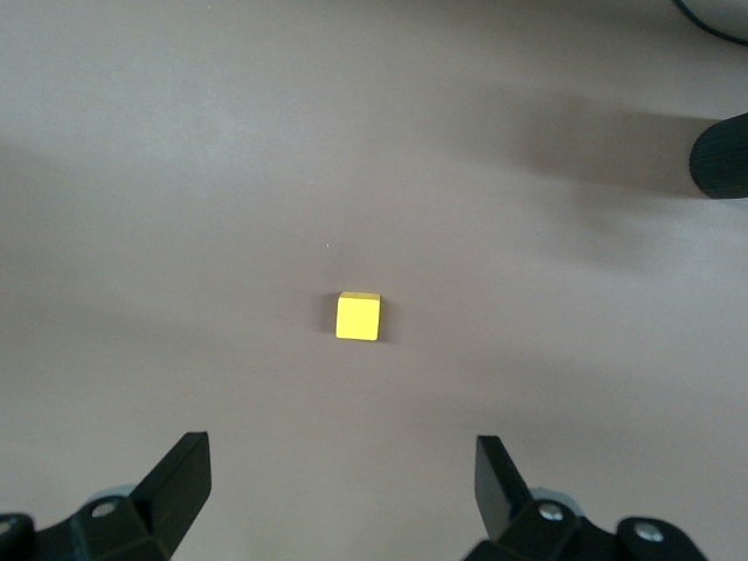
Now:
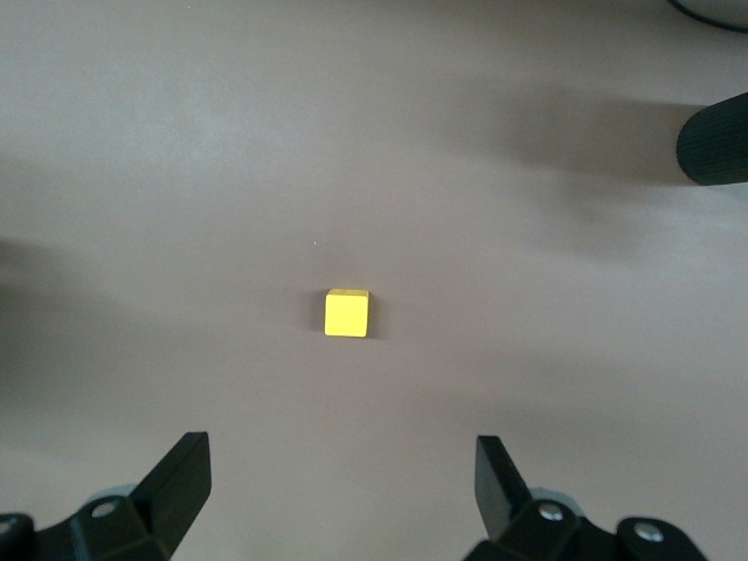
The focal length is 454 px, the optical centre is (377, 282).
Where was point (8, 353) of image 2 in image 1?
[17, 347]
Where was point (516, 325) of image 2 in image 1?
[525, 332]
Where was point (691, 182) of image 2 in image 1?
[703, 195]
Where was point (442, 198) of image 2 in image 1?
[456, 204]
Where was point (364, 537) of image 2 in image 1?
[367, 540]
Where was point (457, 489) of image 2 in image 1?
[462, 494]
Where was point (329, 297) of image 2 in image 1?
[341, 300]
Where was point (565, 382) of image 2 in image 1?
[572, 391]
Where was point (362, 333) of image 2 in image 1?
[373, 337]
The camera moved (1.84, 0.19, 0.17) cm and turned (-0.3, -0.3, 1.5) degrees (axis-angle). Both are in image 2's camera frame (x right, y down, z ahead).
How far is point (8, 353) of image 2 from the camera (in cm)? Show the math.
In image 1: (17, 347)
Lens distortion: small
With the camera's turn undone = (17, 347) rotated by (0.3, 0.3, -1.5) degrees = (23, 354)
Shift in x = 23 - 8 = 15 px
Pixels from centre = 23 - 377 = -354 px
Depth = (focal length * move right - pixels from centre * move ahead) / shift = (454 * 1.84 - (-354) * 0.17) / 15 = (835.36 - (-60.18)) / 15 = 895.54 / 15 = 59.7 cm
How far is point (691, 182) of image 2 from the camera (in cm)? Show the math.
In image 1: (703, 195)
Lens distortion: small
With the camera's turn undone = (703, 195) rotated by (0.3, 0.3, -1.5) degrees = (705, 184)
Shift in x = 705 - 691 = 14 px
Pixels from centre = 705 - 377 = 328 px
Depth = (focal length * move right - pixels from centre * move ahead) / shift = (454 * 1.84 - 328 * 0.17) / 14 = (835.36 - 55.76) / 14 = 779.6 / 14 = 55.7 cm
